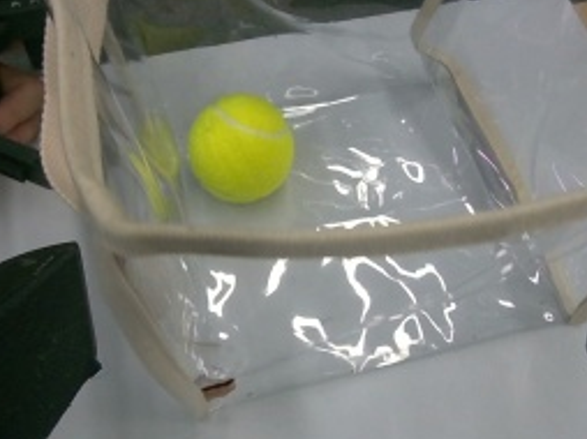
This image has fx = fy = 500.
is the ball thinner than 3 cm across
=> no
How much distance separates the camera from the ball in cm?
=> about 31 cm
